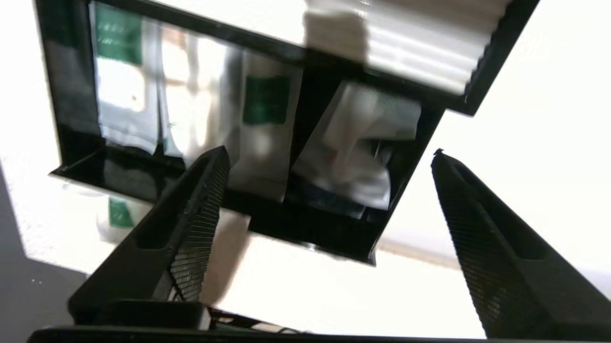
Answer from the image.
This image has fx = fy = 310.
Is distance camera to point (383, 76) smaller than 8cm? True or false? false
